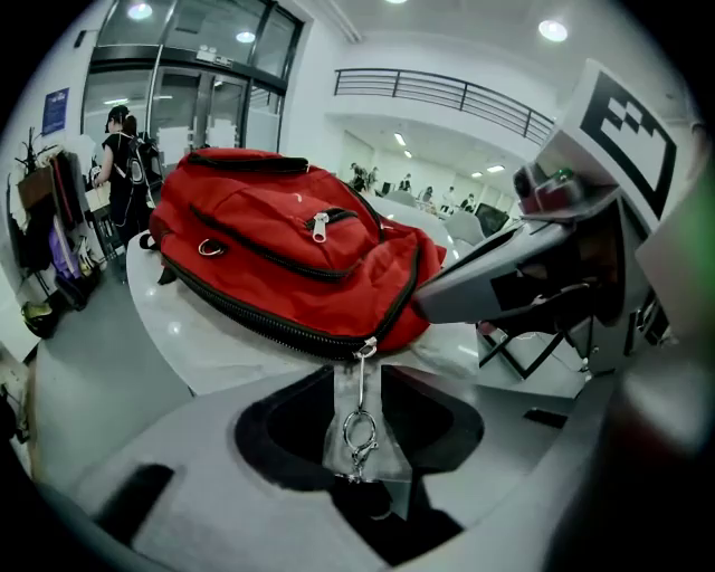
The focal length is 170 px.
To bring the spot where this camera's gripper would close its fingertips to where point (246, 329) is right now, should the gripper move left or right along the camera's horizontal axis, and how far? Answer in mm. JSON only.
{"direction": "left", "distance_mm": 104}

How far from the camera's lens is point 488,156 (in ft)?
9.779

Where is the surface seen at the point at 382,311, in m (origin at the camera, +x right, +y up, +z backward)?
(0.021, -0.022, -0.142)

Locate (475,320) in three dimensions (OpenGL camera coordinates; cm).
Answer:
(7.2, -2.1, -9.0)

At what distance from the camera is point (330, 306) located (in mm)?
132

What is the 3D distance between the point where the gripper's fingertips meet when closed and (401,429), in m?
0.047

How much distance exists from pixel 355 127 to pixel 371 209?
5510 mm

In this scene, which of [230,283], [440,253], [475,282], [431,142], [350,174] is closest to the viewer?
[475,282]

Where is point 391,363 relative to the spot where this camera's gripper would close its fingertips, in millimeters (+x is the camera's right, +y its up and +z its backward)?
(21, -12, -23)

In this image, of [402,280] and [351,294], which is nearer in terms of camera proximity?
[351,294]

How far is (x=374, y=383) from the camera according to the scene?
118 mm

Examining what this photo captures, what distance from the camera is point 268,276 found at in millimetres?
150

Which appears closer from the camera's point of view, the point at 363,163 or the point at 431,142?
the point at 431,142

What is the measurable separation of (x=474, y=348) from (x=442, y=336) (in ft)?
0.126

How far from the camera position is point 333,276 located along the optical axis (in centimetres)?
16.1

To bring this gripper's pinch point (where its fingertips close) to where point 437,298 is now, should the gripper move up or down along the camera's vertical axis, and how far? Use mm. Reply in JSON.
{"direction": "up", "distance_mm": 45}

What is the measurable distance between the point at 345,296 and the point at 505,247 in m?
0.111

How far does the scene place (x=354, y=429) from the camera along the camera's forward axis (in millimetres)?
89

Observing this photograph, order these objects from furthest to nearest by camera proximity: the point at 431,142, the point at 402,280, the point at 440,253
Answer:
1. the point at 431,142
2. the point at 440,253
3. the point at 402,280

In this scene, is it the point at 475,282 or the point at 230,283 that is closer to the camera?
the point at 475,282

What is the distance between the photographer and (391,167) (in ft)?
15.975

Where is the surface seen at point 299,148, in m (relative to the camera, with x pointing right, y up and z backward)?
(-1.240, 2.971, -2.949)

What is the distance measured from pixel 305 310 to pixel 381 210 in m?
0.646

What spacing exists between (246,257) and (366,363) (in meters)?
0.156

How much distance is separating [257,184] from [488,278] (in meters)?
0.285

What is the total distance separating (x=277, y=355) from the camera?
120 millimetres

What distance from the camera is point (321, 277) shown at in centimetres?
15.7
